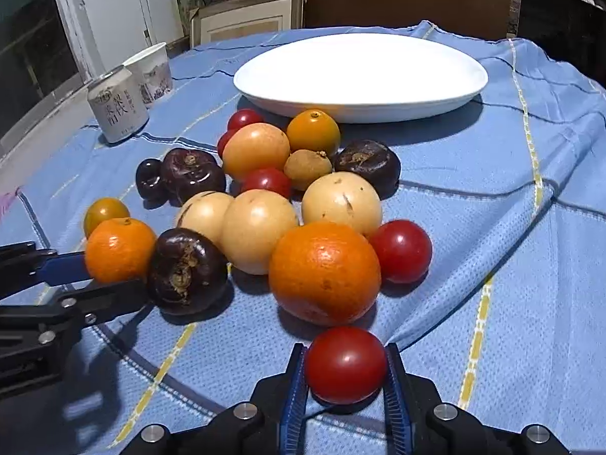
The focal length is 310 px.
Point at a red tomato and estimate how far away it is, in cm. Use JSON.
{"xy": [345, 359], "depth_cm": 10.5}
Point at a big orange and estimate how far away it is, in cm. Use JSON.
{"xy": [323, 268], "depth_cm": 11.0}
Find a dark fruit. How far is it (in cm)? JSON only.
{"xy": [188, 268], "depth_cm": 13.1}
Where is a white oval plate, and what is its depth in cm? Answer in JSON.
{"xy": [363, 78], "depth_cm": 29.4}
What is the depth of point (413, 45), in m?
0.315
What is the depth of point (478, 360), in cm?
12.7
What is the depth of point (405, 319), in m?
0.136
